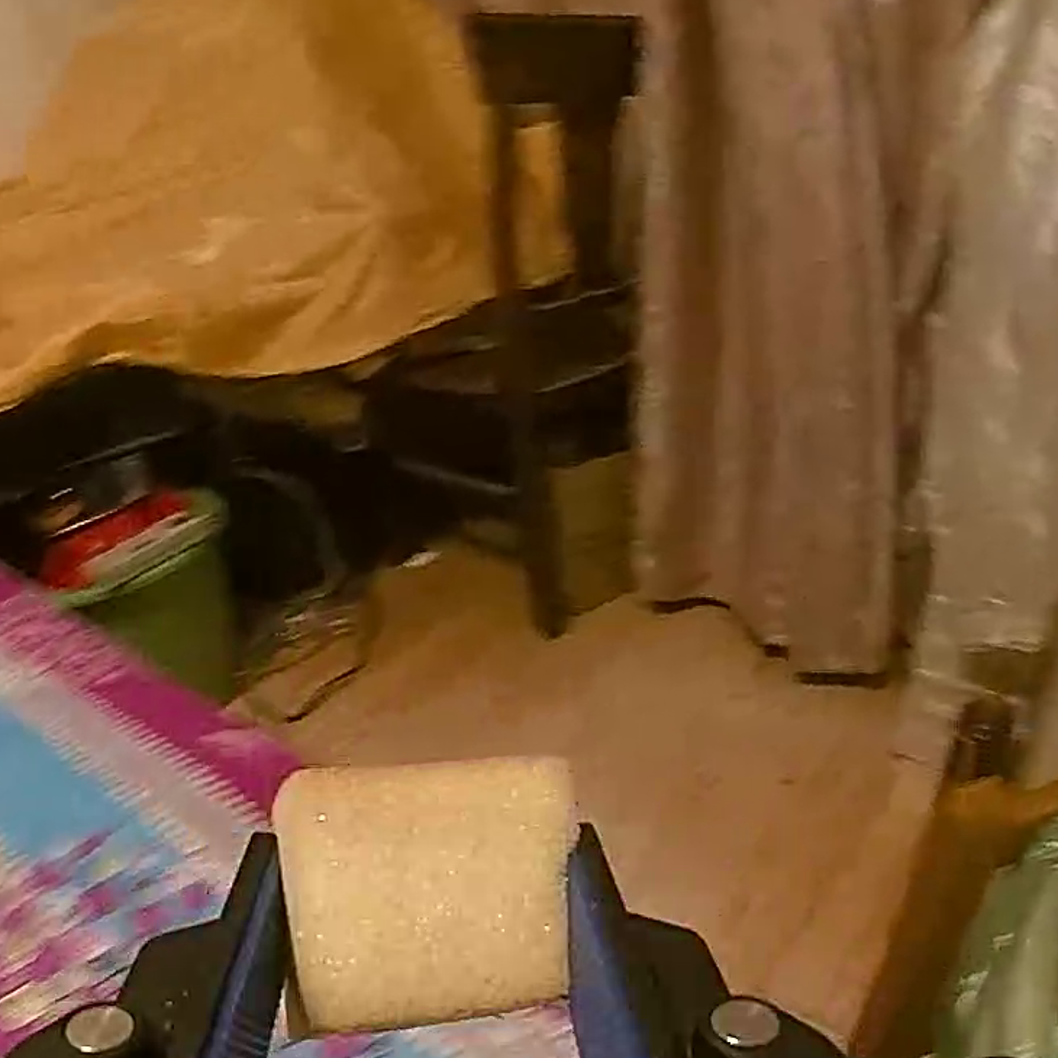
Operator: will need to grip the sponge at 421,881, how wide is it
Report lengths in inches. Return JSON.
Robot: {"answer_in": 1.3}
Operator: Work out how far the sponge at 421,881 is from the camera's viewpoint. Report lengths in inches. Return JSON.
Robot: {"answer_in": 4.1}
